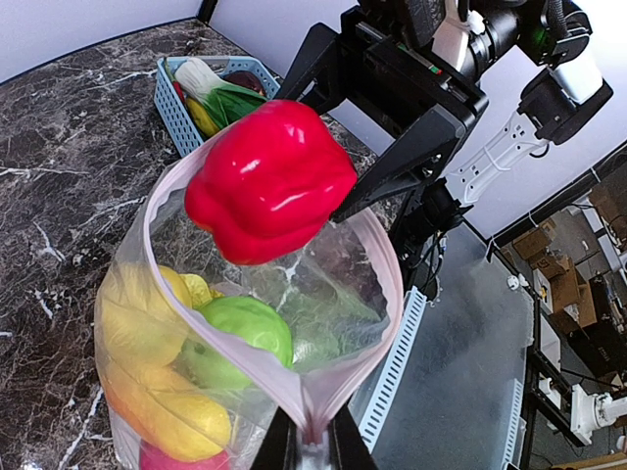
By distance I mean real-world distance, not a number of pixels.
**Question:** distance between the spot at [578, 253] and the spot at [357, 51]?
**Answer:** about 4.2 metres

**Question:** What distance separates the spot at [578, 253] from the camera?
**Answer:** about 3.0 metres

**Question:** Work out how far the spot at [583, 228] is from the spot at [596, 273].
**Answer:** about 0.6 metres

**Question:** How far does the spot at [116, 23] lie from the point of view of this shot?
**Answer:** about 0.5 metres

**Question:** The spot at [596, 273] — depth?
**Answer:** about 3.0 metres

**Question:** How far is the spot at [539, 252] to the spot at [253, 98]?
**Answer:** about 3.2 metres

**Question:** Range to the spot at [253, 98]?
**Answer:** about 0.4 metres

